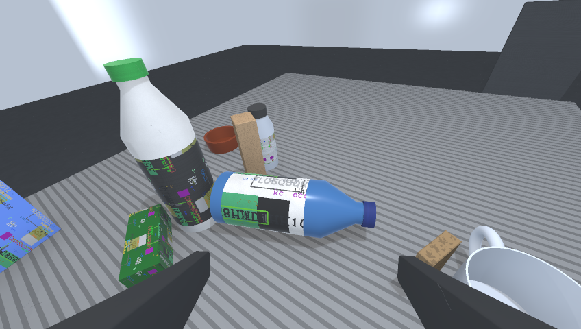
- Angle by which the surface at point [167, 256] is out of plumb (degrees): 0
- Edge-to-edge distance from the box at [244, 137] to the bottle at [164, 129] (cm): 4.9
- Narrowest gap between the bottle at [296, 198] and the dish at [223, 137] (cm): 13.4
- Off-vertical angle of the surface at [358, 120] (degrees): 90
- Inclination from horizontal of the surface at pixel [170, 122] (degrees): 64
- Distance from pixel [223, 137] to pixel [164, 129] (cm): 28.4
